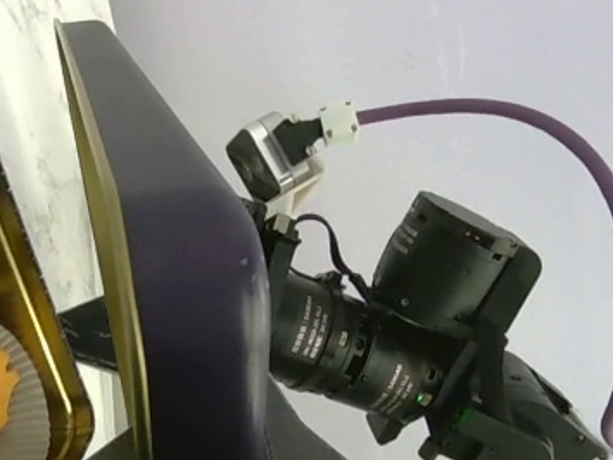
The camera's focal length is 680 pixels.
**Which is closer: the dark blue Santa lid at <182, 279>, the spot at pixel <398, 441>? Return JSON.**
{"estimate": "dark blue Santa lid at <182, 279>"}

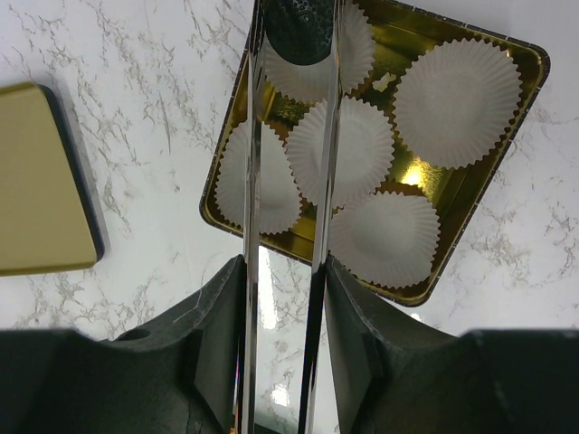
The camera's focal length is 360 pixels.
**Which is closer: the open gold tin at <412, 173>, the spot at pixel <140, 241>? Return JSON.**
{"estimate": "open gold tin at <412, 173>"}

